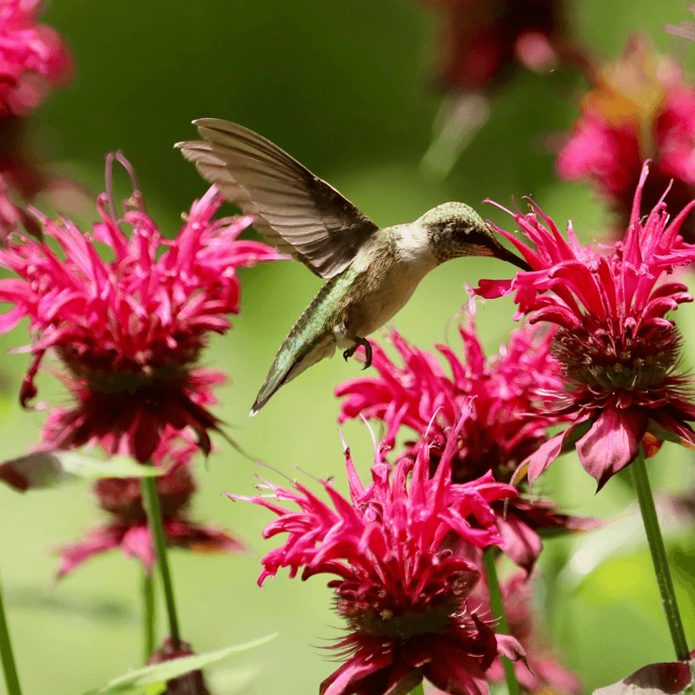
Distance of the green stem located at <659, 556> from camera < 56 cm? yes
